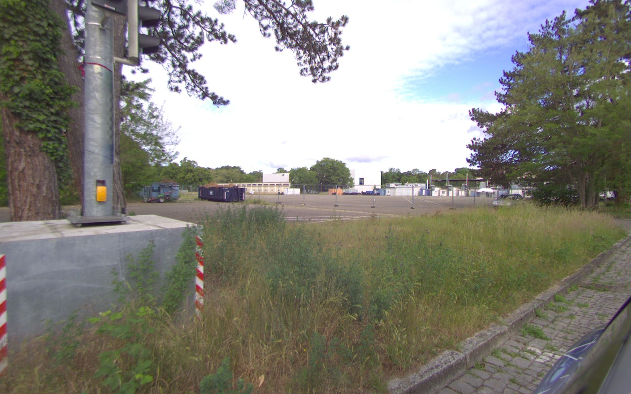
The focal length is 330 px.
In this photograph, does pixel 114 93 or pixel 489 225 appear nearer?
pixel 114 93

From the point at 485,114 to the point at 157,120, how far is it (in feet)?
112

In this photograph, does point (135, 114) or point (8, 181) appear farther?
point (135, 114)

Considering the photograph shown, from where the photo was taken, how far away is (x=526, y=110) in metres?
24.0

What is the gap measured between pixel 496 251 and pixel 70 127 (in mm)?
8180

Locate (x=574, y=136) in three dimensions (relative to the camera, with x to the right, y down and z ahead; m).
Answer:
(18.73, -3.88, 23.24)

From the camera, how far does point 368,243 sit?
24.0 ft

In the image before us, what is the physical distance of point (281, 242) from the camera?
20.9 ft

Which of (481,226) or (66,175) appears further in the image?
(481,226)

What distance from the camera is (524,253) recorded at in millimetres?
6324

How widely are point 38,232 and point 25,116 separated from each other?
11.6 feet

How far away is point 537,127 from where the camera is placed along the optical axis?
27.3m

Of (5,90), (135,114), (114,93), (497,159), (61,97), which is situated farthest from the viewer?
(497,159)

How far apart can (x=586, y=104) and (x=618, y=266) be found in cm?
2272

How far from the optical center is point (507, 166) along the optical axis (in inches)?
1269

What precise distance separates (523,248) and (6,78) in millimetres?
9111

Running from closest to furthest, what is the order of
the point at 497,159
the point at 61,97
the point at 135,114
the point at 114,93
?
the point at 114,93 < the point at 61,97 < the point at 135,114 < the point at 497,159

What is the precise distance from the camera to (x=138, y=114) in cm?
2619

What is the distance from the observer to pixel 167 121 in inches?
1114

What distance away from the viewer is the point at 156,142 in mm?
25438

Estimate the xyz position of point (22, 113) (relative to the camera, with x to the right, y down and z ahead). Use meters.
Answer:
(-4.22, -1.12, 4.77)

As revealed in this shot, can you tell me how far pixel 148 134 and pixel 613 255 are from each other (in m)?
27.6

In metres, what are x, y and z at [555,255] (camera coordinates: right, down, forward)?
(5.10, 1.25, 6.81)
